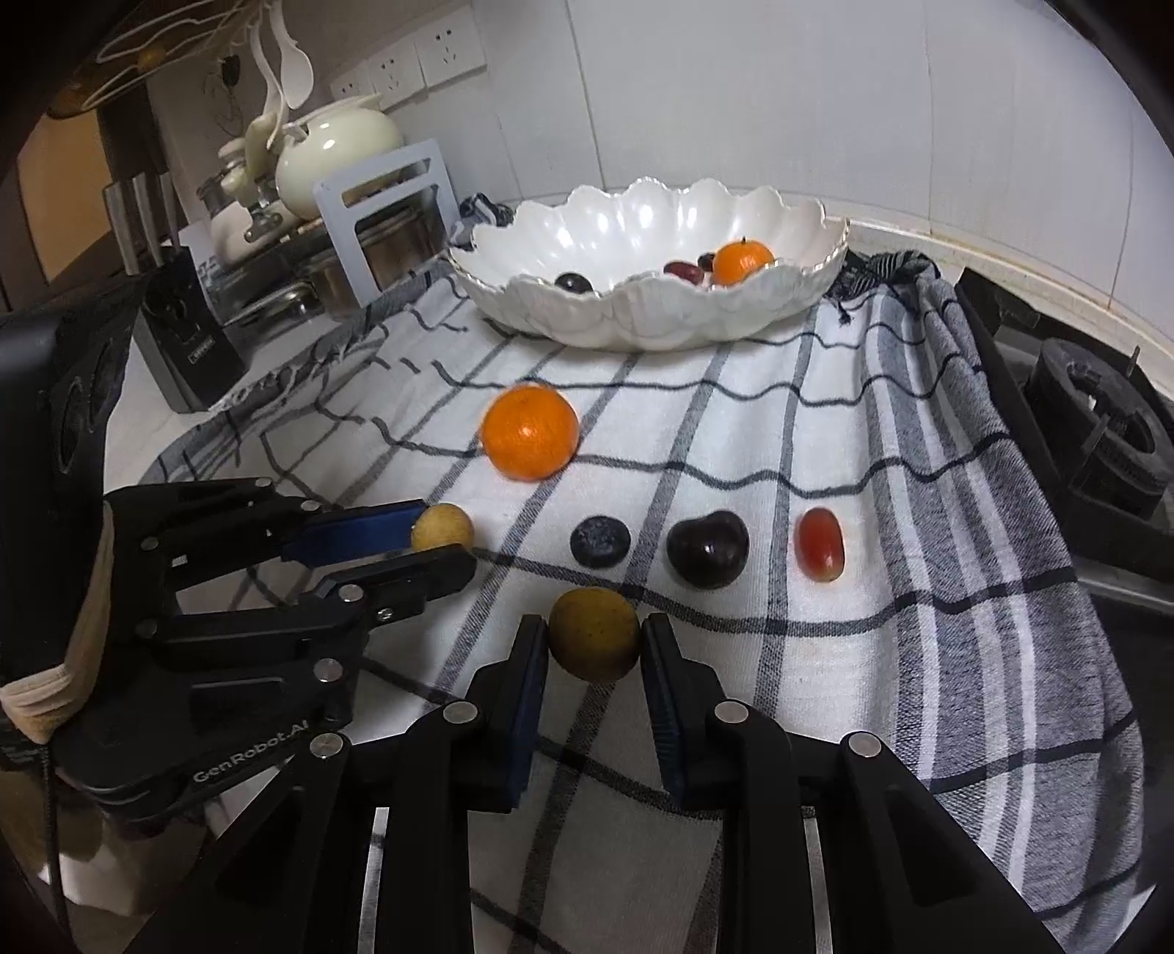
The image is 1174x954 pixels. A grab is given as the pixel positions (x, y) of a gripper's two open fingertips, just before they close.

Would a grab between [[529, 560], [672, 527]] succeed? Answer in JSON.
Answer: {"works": false, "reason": "blocked"}

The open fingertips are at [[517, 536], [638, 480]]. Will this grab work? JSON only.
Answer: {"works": false, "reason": "misses"}

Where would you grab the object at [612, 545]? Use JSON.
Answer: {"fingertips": [[542, 592], [655, 501]]}

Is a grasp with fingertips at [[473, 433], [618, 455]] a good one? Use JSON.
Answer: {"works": true}

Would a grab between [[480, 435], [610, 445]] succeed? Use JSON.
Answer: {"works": true}

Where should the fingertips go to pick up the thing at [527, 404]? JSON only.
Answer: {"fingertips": [[469, 473], [602, 426]]}

